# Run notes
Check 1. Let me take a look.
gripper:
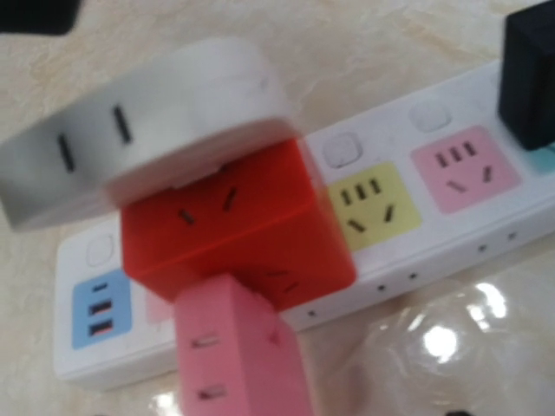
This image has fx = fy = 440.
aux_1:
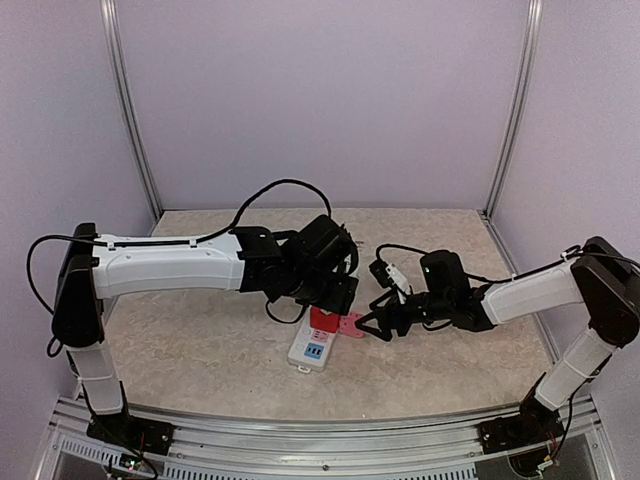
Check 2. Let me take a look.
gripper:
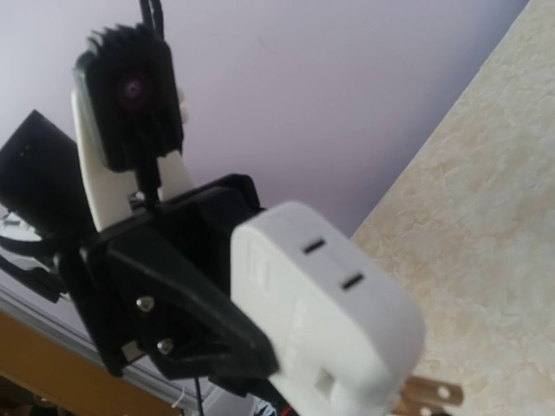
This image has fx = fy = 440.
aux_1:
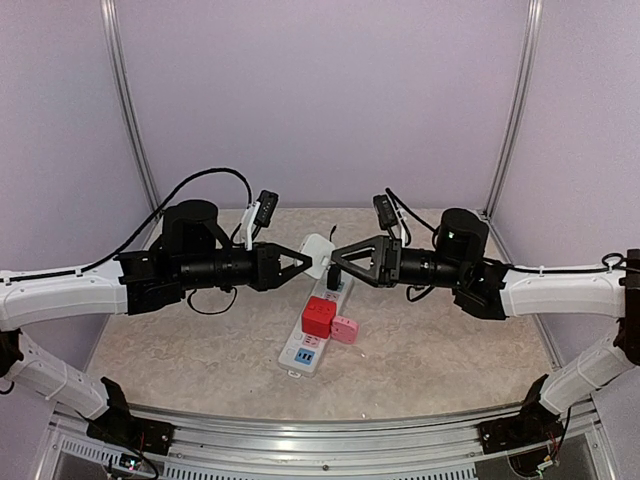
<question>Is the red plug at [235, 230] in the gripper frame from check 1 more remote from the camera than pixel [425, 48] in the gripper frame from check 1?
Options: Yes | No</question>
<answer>No</answer>
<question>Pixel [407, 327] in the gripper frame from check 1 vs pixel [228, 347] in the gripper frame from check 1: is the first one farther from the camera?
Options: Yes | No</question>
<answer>Yes</answer>
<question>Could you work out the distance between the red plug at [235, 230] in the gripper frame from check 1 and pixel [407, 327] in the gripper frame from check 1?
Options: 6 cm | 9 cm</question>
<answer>9 cm</answer>
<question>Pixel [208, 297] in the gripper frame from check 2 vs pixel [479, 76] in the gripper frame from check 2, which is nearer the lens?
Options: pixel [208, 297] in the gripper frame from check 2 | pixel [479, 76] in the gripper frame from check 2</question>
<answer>pixel [208, 297] in the gripper frame from check 2</answer>
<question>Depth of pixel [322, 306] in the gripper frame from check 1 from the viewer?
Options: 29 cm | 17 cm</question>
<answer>17 cm</answer>
